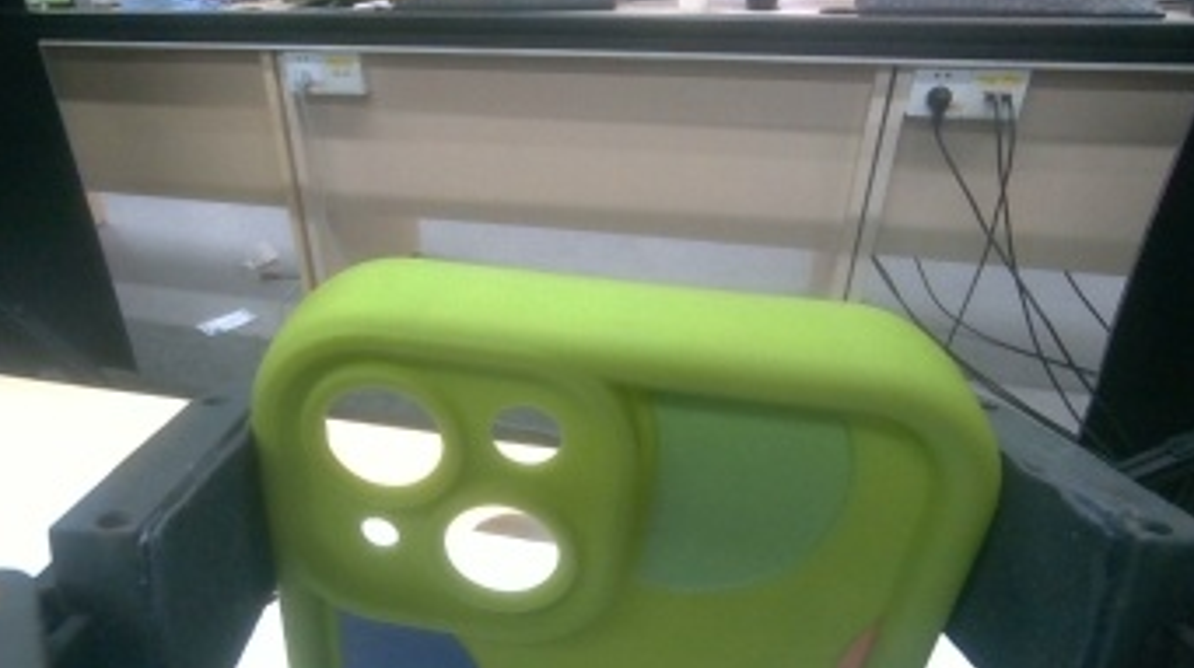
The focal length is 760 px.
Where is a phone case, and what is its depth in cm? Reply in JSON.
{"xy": [621, 582], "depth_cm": 8.3}
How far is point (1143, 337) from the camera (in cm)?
109.8
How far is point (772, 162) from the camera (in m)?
1.48
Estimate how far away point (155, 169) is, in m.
1.78
